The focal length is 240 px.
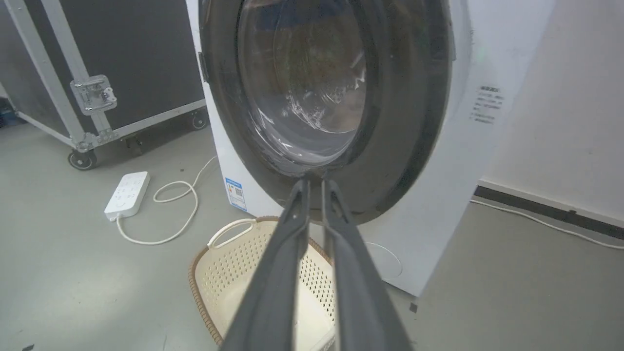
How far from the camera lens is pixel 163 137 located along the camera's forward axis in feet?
4.315

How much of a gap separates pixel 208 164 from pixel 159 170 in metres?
0.208

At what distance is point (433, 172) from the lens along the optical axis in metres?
0.381

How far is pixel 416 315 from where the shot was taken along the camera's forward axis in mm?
540

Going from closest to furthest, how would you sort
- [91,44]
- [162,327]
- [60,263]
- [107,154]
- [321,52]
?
1. [321,52]
2. [162,327]
3. [60,263]
4. [91,44]
5. [107,154]

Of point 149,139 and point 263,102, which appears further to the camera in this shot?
point 149,139

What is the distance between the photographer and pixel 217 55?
0.479m

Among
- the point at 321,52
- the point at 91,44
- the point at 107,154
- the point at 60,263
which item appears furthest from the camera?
the point at 107,154

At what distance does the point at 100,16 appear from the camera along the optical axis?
2.589 feet

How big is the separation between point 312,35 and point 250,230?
1.434 feet

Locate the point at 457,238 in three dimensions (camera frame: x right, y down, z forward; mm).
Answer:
(450, 197, 722)

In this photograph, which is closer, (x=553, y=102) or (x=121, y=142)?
(x=553, y=102)

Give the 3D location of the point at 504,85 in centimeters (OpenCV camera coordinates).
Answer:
(23.7, -10.8, 28.1)

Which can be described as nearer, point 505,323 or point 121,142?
point 505,323

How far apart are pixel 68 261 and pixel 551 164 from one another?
1.472 m

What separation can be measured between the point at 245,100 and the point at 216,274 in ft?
1.298

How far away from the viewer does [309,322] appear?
1.719 feet

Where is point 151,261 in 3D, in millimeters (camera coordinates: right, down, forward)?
(-445, 245, 655)

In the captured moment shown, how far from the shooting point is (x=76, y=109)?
82.6 centimetres

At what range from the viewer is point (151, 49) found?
3.229ft

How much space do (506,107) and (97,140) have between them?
49.52 inches

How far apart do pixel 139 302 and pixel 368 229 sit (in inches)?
22.57

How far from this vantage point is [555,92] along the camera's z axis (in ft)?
2.069
